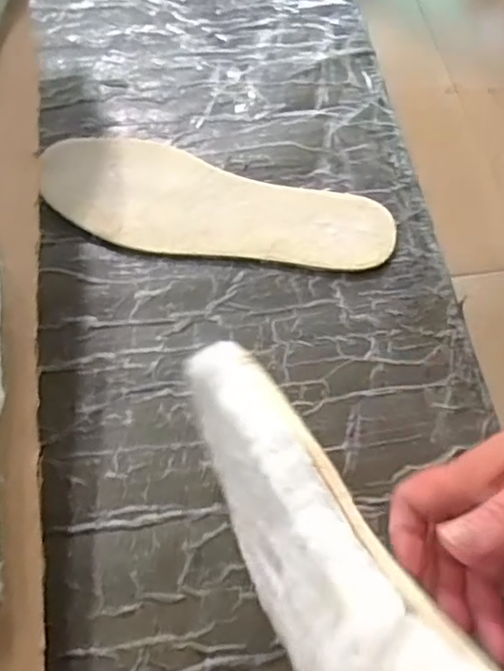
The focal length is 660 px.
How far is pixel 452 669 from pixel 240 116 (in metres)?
0.420

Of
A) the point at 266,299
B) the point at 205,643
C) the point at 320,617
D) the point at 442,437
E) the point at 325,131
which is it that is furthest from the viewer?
the point at 325,131

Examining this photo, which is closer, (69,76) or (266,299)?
(266,299)

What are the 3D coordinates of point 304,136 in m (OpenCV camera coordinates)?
(0.043, -0.163, 0.519)

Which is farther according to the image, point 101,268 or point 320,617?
point 101,268

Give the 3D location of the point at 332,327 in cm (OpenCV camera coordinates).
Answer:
(5.6, -0.6, 45.5)

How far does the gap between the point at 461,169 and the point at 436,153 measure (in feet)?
0.247

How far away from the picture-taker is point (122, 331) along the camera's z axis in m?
0.453

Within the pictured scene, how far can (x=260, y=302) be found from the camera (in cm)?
46.2

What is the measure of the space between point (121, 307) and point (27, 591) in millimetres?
186

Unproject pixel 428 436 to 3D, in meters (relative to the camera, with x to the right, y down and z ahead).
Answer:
(0.111, 0.062, 0.422)

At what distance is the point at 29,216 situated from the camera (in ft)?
1.268

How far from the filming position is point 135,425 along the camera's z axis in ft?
1.403

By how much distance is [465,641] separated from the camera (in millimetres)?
257

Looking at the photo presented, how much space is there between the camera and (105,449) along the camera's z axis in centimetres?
42.0

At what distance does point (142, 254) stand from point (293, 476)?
0.777 feet

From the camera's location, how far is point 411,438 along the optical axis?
422 mm

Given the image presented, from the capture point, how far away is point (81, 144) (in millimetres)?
505

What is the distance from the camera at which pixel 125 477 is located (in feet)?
1.358

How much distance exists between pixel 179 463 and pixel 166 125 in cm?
27.4

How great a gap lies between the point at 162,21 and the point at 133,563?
0.451 metres

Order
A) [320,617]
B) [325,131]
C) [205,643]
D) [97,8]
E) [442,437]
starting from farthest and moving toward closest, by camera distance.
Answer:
1. [97,8]
2. [325,131]
3. [442,437]
4. [205,643]
5. [320,617]

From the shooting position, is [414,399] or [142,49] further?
[142,49]
